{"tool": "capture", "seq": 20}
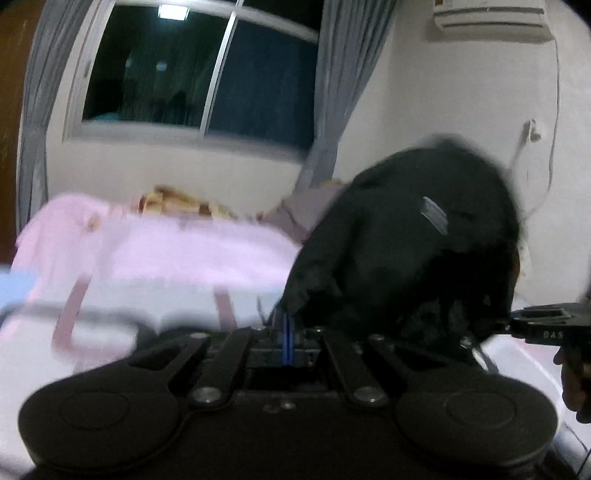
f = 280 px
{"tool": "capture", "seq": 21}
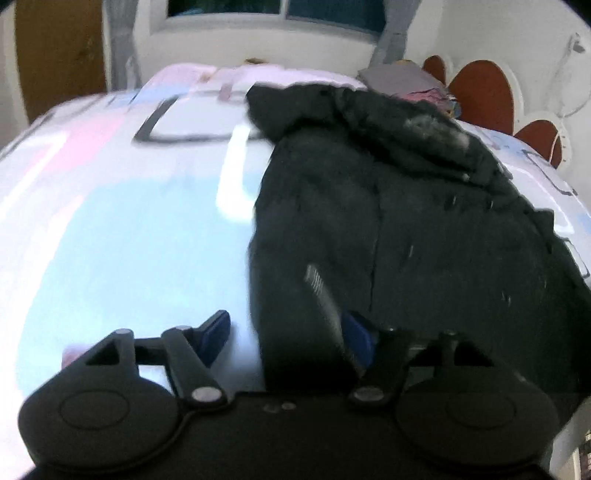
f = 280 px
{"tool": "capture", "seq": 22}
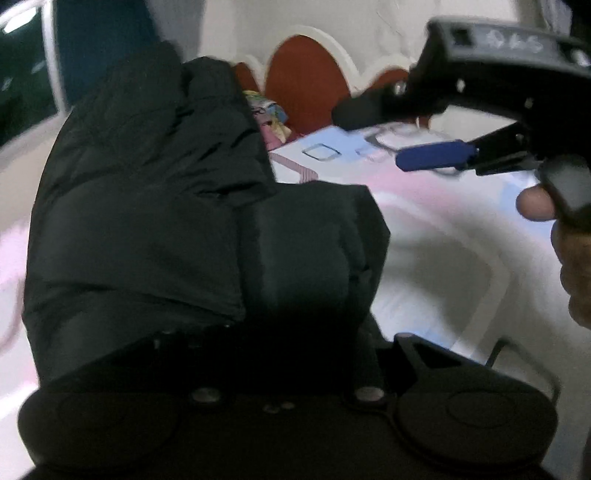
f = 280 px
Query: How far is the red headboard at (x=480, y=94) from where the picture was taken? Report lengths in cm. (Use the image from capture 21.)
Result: The z-distance from the camera to the red headboard at (x=480, y=94) is 116cm.
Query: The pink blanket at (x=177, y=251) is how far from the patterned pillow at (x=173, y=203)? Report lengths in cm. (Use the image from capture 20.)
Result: Taking depth into account, the patterned pillow at (x=173, y=203) and the pink blanket at (x=177, y=251) are 76cm apart.
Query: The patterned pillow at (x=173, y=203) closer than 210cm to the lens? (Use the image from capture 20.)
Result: Yep
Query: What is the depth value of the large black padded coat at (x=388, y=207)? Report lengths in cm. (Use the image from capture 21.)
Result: The large black padded coat at (x=388, y=207) appears at a camera distance of 23cm.
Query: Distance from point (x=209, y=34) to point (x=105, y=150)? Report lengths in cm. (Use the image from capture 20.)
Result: distance from point (x=105, y=150) to point (x=209, y=34) is roughly 93cm
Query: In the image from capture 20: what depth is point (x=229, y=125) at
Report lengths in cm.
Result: The camera sees point (x=229, y=125) at a depth of 155cm.
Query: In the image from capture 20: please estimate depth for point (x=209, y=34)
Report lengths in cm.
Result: Seen from the camera, point (x=209, y=34) lies at a depth of 122cm.
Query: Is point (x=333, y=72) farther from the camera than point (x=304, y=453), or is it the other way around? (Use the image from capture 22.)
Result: Checking point (x=333, y=72) against point (x=304, y=453), the farther from the camera turns out to be point (x=333, y=72).
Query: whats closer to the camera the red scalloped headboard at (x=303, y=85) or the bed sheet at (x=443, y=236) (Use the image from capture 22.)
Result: Of the red scalloped headboard at (x=303, y=85) and the bed sheet at (x=443, y=236), nearest the camera position is the bed sheet.
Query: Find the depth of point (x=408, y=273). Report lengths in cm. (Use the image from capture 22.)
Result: The distance between the lens and point (x=408, y=273) is 30cm.
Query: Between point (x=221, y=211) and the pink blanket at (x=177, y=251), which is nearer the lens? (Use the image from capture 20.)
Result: Comparing how far the pink blanket at (x=177, y=251) and point (x=221, y=211) are from the camera, the nearer is the pink blanket at (x=177, y=251).
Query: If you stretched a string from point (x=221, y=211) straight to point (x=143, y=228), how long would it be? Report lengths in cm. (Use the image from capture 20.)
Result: Going straight from point (x=221, y=211) to point (x=143, y=228) covers 75cm.
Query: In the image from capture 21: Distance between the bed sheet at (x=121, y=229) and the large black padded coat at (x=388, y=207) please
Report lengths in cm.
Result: The actual distance between the bed sheet at (x=121, y=229) and the large black padded coat at (x=388, y=207) is close to 24cm.
